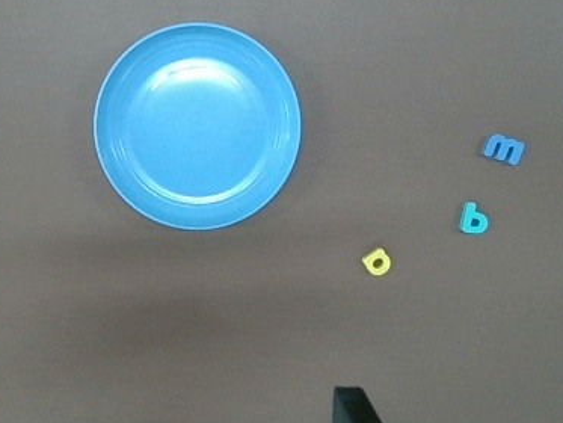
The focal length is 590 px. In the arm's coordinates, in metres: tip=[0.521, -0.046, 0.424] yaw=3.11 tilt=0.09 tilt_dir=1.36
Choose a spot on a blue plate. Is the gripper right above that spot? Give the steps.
Blue plate: pixel (196, 112)
Where the gripper would land: (195, 168)
Gap right in the picture ≈ 0.002 m
Gap up in the picture ≈ 0.055 m
Picture right, in the arm's axes = (cos(yaw), sin(yaw)) = (cos(3.11), sin(3.11)) = (-1.000, 0.032)
Picture up, in the arm's axes = (-sin(yaw), cos(yaw)) = (-0.032, -1.000)
Move = gap right × picture right + gap up × picture up = 0.002 × (-1.000, 0.032) + 0.055 × (-0.032, -1.000) = (-0.004, -0.055) m
Goal = tip + move = (0.521, -0.046) + (-0.004, -0.055) = (0.517, -0.101) m
Distance to move = √((-0.004)² + (-0.055)²) = 0.055 m
Lined up (within 0.02 m)? 0.055 ≥ 0.02, so no
